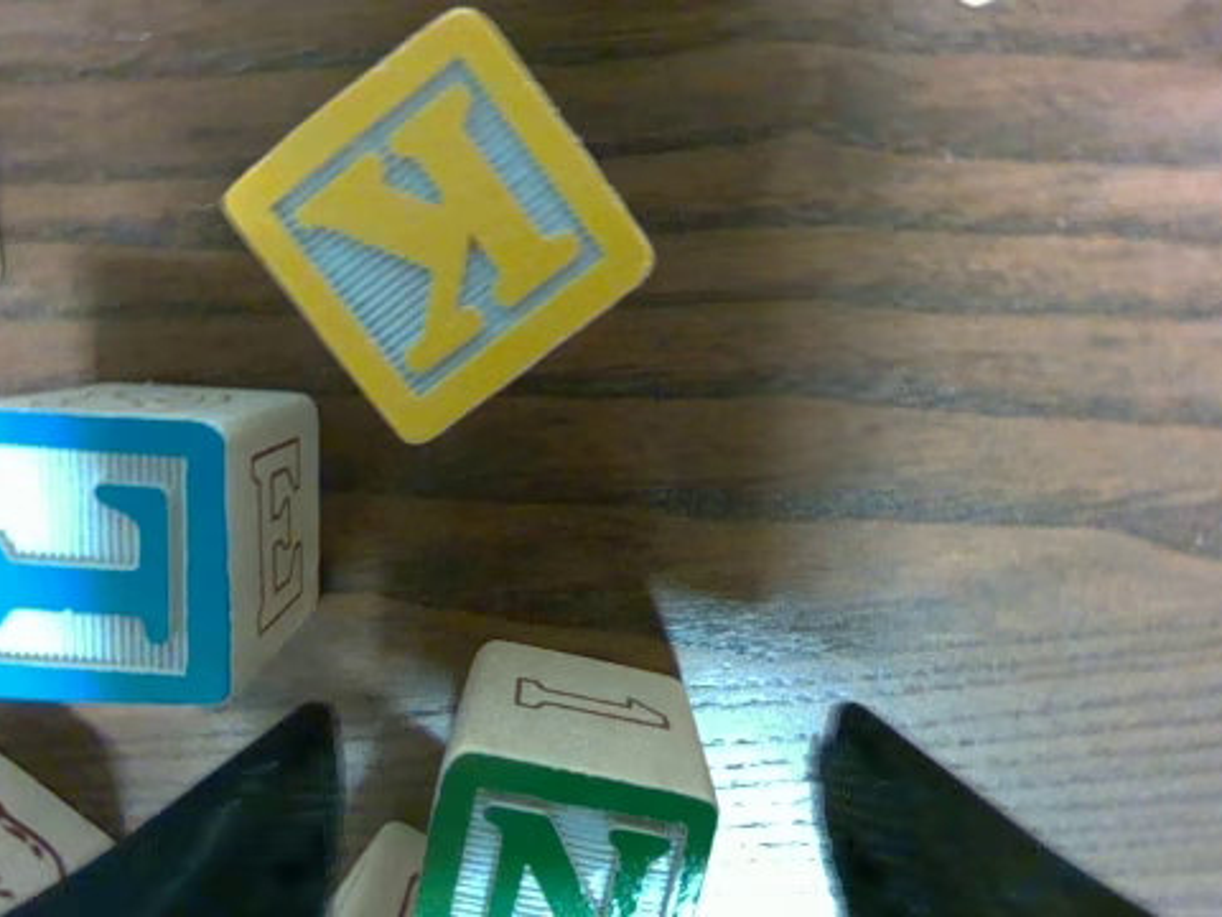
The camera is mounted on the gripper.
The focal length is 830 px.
Input: what move in the camera's directions, left/right, up/down and forward/back, gets the cube at (571, 831) to where the block at (428, 215) is? (in mm)
Output: left: 13, then up: 61, then back: 10
Input: Is the block at (428, 215) too wide for gripper fingers that max out at 10mm? Reply YES or NO.
Output: YES
